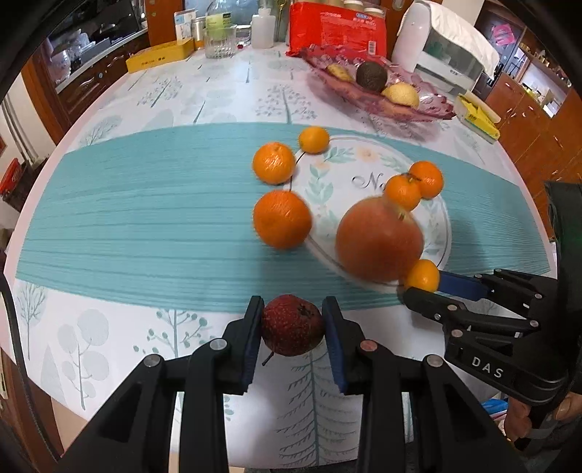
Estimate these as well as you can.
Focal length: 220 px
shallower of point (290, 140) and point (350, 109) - point (290, 140)
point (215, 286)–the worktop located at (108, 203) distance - 6.5 inches
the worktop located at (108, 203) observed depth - 7.3 inches
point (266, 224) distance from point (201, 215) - 2.9 inches
